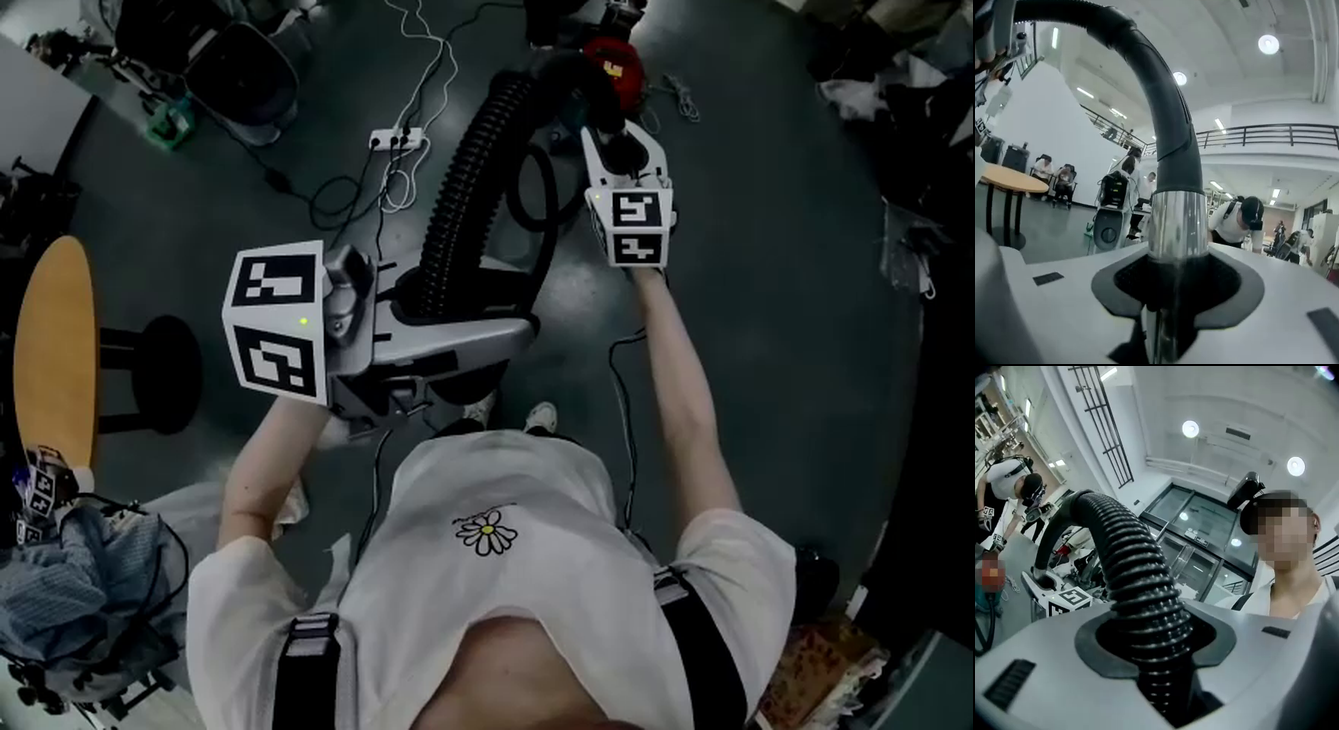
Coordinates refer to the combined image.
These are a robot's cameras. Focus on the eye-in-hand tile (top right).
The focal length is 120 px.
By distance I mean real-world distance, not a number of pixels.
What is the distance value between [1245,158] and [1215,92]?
3.22 m

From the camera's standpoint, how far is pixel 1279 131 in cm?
200.1

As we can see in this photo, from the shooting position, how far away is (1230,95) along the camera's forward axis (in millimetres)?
3318

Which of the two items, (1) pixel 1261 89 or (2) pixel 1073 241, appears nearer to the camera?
(2) pixel 1073 241

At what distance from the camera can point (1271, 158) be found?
6.379 ft

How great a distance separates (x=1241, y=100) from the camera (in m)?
3.10

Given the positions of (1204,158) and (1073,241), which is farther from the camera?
(1204,158)

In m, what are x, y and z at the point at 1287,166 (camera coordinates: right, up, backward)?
(2.803, 0.378, -1.627)

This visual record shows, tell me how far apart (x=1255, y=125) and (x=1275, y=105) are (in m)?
1.13

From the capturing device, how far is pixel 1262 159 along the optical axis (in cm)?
210.7

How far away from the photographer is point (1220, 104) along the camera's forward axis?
3.81 meters

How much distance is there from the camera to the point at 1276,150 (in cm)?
182.8

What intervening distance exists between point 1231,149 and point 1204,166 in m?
1.04

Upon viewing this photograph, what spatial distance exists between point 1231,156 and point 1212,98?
2987 millimetres

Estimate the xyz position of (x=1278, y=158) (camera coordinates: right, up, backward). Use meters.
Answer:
(2.709, 0.555, -1.816)

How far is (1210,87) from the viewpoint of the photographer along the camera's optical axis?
3.63 m
